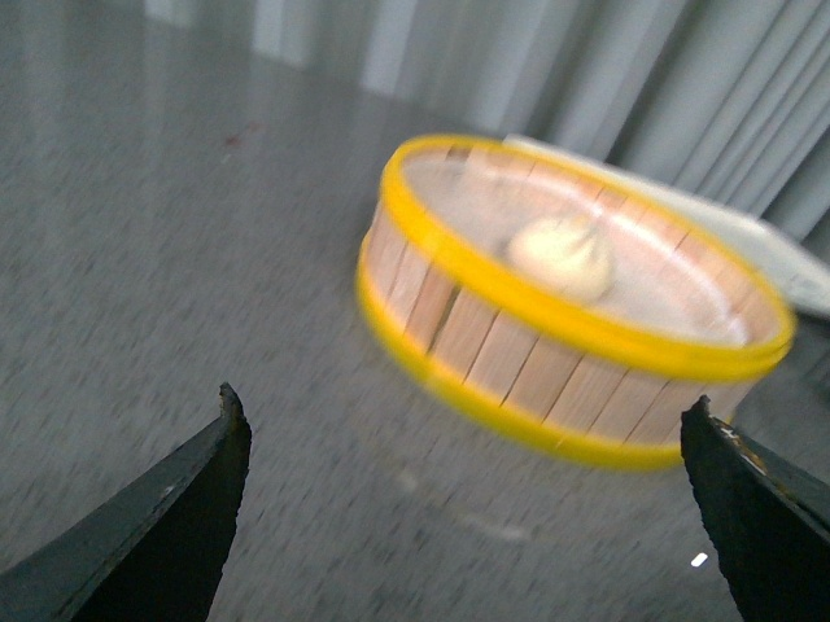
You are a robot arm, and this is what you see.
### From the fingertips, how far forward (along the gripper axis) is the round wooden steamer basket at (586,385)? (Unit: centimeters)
8.0cm

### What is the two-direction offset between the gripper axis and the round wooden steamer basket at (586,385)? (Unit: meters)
right by 0.057m, down by 0.051m

